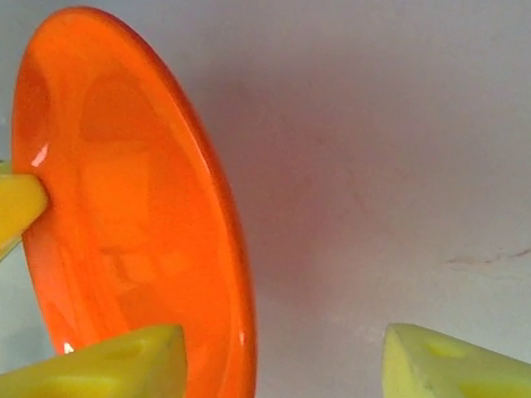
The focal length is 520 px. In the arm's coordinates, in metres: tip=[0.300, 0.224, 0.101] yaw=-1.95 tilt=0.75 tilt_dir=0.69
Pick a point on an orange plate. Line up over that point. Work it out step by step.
Orange plate: at (136, 247)
Where the gripper would land: (462, 245)
Gap right in the picture ≈ -0.094 m
Gap up in the picture ≈ -0.006 m
Picture right, in the arm's axes = (cos(yaw), sin(yaw)) = (cos(-1.95), sin(-1.95)) = (-0.370, -0.929)
Picture up, in the arm's axes = (-sin(yaw), cos(yaw)) = (0.929, -0.370)
Move = gap right × picture right + gap up × picture up = -0.094 × (-0.370, -0.929) + (-0.006) × (0.929, -0.370) = (0.029, 0.090) m
New position = tip + move = (0.300, 0.224) + (0.029, 0.090) = (0.329, 0.314) m
Length of the move = √(0.029² + 0.090²) = 0.095 m
Lined up before moving (within 0.02 m)? 0.095 ≥ 0.02, so no
